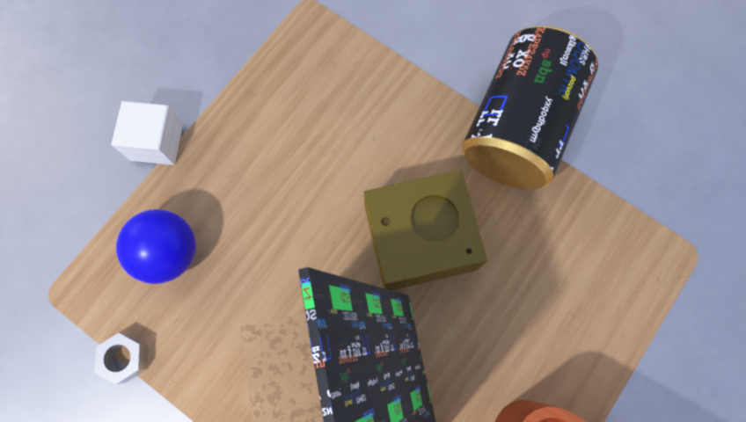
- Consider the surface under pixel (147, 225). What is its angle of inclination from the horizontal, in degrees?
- ~22°
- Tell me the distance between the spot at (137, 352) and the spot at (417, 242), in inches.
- ~8.8 inches
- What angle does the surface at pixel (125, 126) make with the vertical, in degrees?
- ~90°
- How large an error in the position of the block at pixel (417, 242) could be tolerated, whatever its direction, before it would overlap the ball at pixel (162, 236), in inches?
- ~5.3 inches
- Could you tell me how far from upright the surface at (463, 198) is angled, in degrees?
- ~90°
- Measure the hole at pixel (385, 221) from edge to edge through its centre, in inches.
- ~0.3 inches
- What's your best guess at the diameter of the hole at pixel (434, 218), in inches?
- ~1.4 inches
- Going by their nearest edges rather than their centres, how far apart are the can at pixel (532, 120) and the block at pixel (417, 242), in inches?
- ~0.7 inches
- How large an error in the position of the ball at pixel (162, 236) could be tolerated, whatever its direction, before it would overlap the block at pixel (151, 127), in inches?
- ~1.9 inches
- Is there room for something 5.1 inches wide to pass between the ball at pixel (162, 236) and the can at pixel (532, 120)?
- yes
